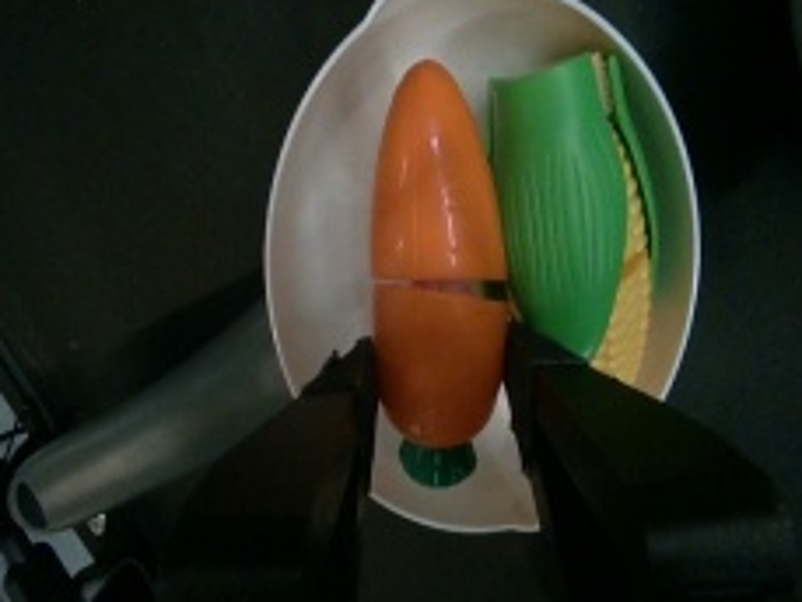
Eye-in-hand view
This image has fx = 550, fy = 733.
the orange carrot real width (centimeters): 3.1
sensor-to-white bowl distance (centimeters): 14.9
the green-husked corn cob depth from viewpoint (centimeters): 13.6
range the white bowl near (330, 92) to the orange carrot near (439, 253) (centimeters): 5.2
